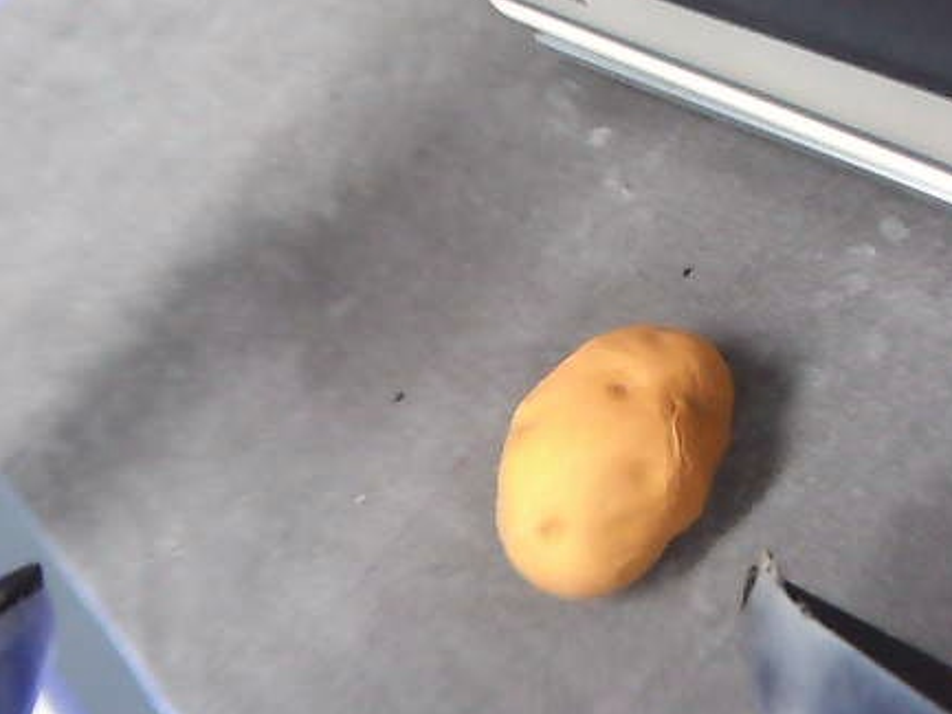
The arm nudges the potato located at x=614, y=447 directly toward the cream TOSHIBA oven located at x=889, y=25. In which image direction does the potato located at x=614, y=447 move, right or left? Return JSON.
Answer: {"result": "right"}
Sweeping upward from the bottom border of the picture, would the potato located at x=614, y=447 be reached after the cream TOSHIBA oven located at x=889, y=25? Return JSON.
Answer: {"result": "no"}
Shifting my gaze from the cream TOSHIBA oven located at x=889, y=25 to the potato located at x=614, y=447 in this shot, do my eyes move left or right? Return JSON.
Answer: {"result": "left"}
